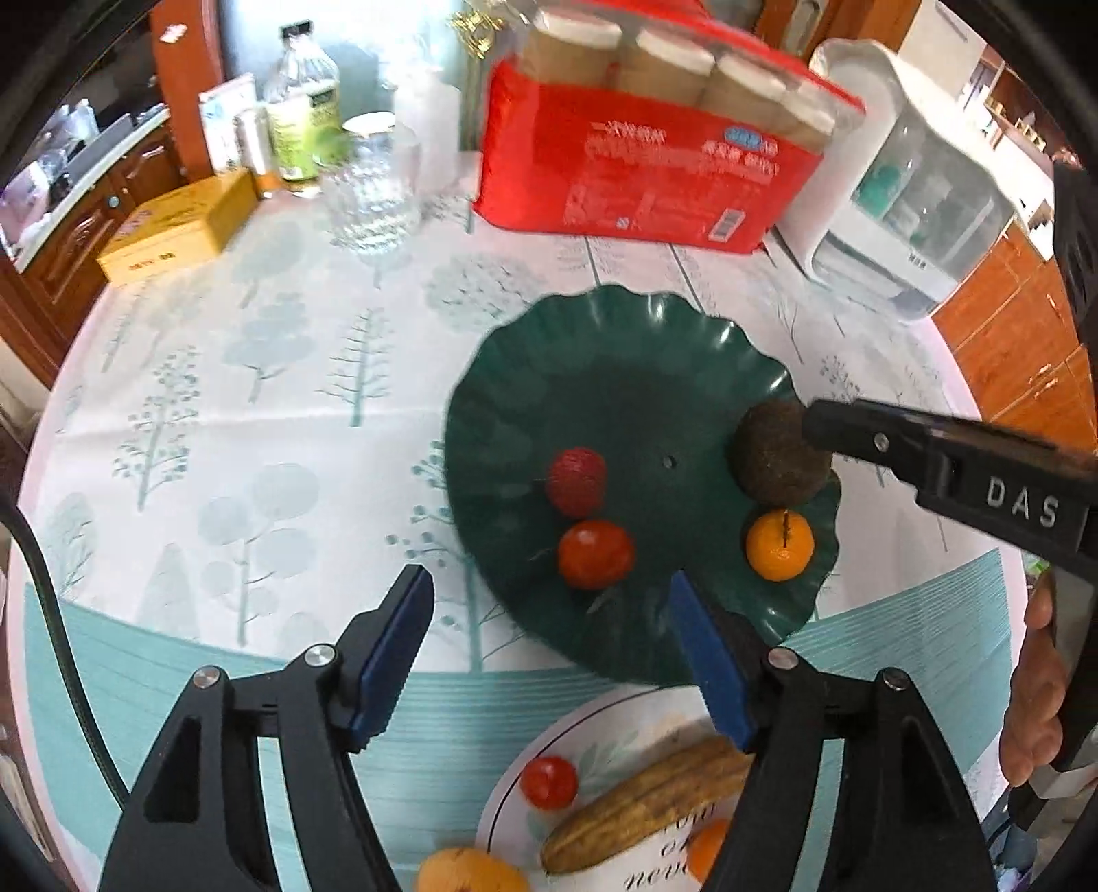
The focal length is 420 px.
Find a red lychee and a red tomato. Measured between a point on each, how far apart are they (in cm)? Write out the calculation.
Red lychee: at (577, 481), depth ≈ 19.4 cm
Red tomato: at (594, 553), depth ≈ 18.5 cm
Offset in the image plane ≈ 3.3 cm
Depth offset = 19.4 - 18.5 = 0.9 cm
Total distance = √(offset in the image plane² + depth offset²) = √(3.3² + 0.9²) = 3.4 cm
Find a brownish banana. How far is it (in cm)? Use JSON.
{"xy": [646, 796], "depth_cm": 14.2}
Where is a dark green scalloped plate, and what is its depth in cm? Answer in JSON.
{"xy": [618, 385], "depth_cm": 25.2}
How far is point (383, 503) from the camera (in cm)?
20.9
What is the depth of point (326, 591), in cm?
18.5
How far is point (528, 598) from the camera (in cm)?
18.1
